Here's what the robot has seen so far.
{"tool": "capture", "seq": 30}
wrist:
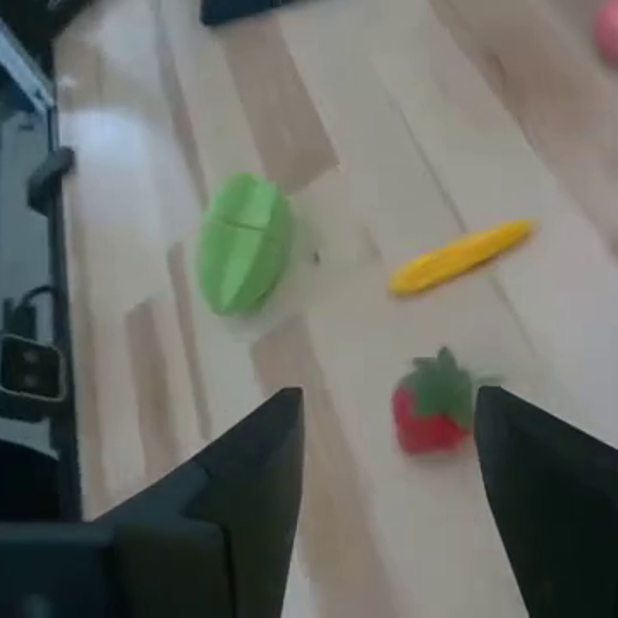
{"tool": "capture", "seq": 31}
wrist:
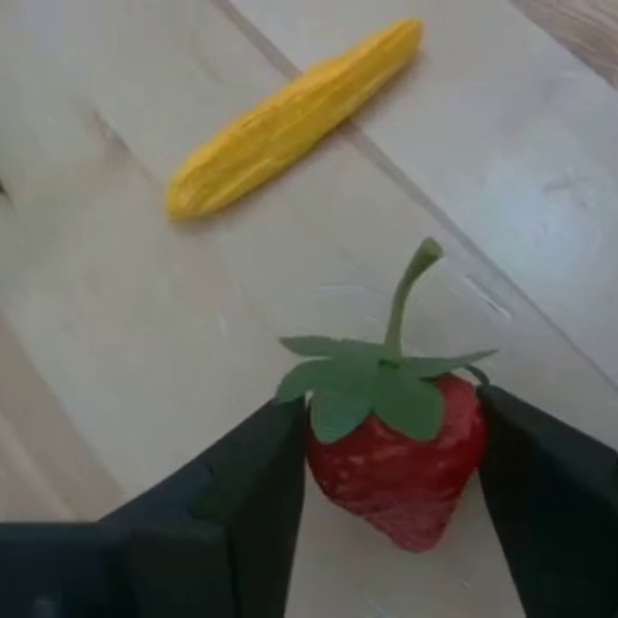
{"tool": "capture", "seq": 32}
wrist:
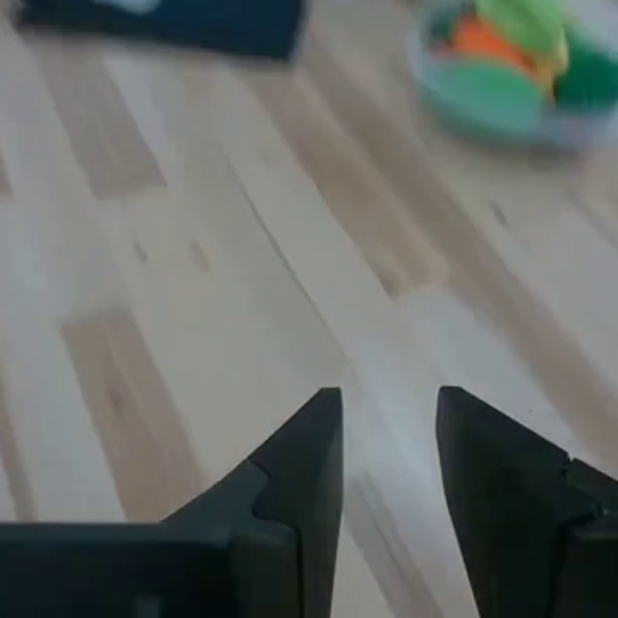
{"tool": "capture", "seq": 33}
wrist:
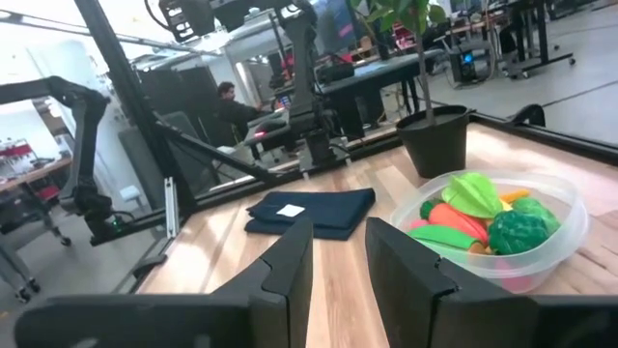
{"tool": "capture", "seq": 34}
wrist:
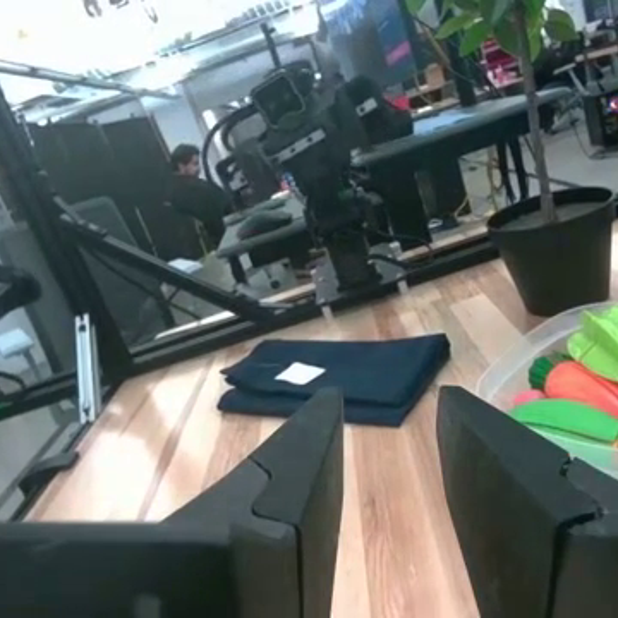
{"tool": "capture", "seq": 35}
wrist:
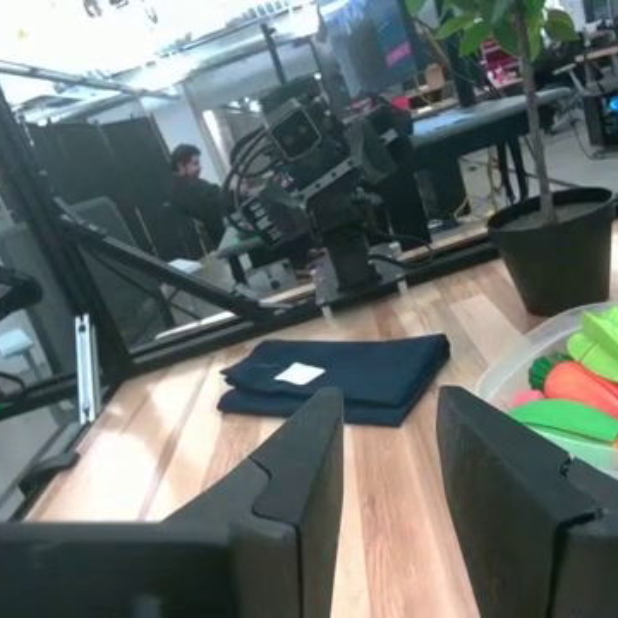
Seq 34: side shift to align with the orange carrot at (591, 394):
145 millimetres right.
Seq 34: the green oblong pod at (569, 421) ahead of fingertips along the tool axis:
177 millimetres.
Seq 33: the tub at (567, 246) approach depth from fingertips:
126 millimetres.
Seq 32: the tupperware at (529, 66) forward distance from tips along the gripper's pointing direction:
350 millimetres.
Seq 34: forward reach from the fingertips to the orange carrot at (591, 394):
210 millimetres.
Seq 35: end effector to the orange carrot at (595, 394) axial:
210 millimetres.
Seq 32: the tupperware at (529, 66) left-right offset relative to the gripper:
128 millimetres right.
